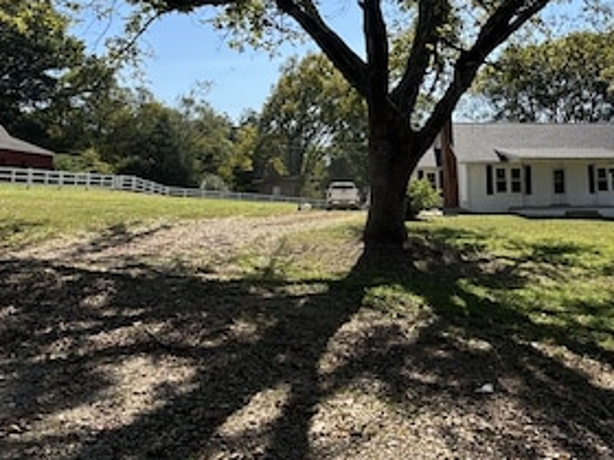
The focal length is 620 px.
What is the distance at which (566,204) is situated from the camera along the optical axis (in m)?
28.3

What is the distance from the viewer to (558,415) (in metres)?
4.37

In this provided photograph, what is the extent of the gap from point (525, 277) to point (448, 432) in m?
6.17

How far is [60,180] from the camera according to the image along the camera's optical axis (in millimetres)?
31946

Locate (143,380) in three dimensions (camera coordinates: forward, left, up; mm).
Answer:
(4821, 1070, -994)

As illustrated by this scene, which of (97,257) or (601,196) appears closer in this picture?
(97,257)

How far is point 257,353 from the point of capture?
546cm

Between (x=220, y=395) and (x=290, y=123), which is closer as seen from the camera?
(x=220, y=395)

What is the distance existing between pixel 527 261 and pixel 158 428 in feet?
27.8

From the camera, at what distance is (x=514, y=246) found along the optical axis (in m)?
12.8

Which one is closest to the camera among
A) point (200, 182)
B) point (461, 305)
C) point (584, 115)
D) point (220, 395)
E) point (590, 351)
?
point (220, 395)

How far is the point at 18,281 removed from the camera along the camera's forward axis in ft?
25.3

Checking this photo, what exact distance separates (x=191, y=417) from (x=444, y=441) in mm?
1543

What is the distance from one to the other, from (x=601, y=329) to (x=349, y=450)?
13.8 feet

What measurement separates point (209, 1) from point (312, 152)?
53.0 meters

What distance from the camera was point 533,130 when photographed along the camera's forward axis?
30031mm

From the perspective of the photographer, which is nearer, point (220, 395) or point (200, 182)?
point (220, 395)

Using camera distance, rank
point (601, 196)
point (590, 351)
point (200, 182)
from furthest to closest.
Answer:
point (200, 182) > point (601, 196) > point (590, 351)

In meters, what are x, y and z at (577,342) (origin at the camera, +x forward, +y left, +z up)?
(6.17, -2.76, -1.14)

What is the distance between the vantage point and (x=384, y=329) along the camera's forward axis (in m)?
6.38

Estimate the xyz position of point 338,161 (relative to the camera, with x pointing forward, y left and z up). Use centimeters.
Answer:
(6543, -361, 743)

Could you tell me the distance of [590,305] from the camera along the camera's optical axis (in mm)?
7840

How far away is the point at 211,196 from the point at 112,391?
3654 centimetres
